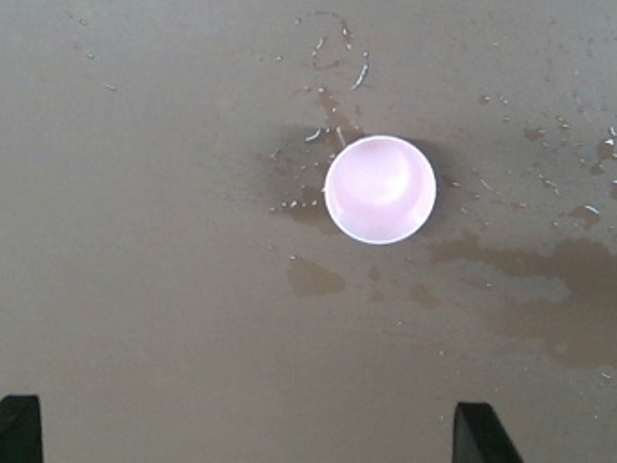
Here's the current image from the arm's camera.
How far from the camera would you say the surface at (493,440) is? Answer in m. Approximately 0.134 m
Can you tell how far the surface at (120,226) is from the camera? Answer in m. Approximately 0.588 m
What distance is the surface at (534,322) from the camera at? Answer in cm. Approximately 59.9 cm
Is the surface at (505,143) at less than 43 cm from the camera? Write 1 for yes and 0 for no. 0
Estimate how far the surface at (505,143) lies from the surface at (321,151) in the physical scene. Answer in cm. Approximately 14.8 cm
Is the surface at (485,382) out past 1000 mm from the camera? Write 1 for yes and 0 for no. 0
